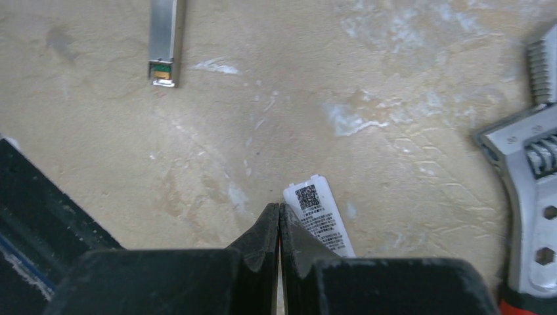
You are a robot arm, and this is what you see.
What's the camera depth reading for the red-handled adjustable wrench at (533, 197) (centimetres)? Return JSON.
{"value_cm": 12.5}

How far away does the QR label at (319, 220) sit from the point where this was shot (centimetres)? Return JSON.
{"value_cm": 15.0}

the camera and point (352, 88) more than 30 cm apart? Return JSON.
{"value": false}

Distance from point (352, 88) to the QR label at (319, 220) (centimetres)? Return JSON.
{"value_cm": 6.9}

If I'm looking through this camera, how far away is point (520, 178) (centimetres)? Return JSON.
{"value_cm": 12.3}

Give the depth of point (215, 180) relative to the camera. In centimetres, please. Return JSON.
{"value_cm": 15.6}

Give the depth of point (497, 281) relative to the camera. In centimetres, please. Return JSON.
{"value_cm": 14.2}

